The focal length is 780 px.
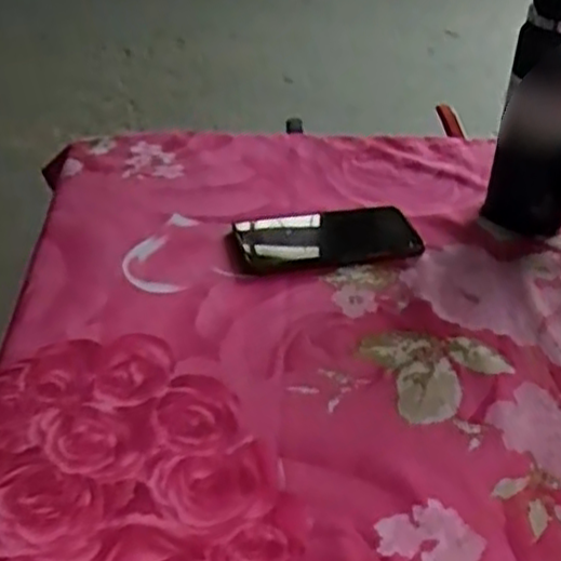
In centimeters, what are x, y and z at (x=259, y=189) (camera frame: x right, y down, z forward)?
(-2.0, -8.7, 75.2)

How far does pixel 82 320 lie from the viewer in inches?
23.27

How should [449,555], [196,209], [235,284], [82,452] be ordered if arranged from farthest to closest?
1. [196,209]
2. [235,284]
3. [82,452]
4. [449,555]

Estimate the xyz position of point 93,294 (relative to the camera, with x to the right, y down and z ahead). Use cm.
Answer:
(-14.5, 1.1, 61.6)

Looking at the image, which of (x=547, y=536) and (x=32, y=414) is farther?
(x=32, y=414)

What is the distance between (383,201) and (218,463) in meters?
0.339

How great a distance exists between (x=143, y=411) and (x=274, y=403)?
88mm

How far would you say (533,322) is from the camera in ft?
1.996

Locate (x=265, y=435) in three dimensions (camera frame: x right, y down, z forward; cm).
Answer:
(-1.0, 10.2, 51.6)

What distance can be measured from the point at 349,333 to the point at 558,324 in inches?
6.67

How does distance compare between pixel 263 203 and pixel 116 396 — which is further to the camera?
pixel 263 203

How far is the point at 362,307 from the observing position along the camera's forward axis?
0.616 m

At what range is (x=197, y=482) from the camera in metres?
0.483

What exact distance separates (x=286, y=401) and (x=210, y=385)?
55mm

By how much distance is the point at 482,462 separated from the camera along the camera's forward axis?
19.77 inches

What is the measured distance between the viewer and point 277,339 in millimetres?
586

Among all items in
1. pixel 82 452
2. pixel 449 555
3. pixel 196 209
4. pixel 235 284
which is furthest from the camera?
pixel 196 209

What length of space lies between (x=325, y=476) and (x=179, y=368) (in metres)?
0.137

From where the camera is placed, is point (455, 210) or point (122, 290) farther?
point (455, 210)

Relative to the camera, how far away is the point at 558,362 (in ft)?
1.899

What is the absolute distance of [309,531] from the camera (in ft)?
1.498

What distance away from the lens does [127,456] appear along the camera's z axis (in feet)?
1.623

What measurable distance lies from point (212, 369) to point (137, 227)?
19.8 centimetres
